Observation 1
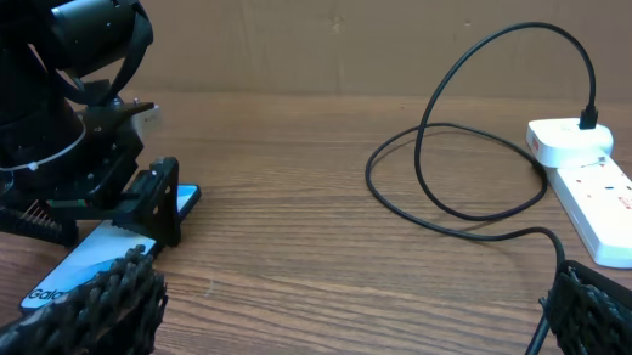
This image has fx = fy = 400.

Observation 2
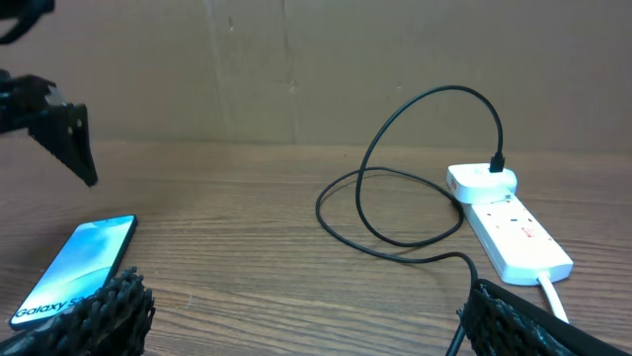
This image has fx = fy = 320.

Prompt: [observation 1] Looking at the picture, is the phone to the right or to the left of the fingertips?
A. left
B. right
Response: A

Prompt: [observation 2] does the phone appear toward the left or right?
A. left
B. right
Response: A

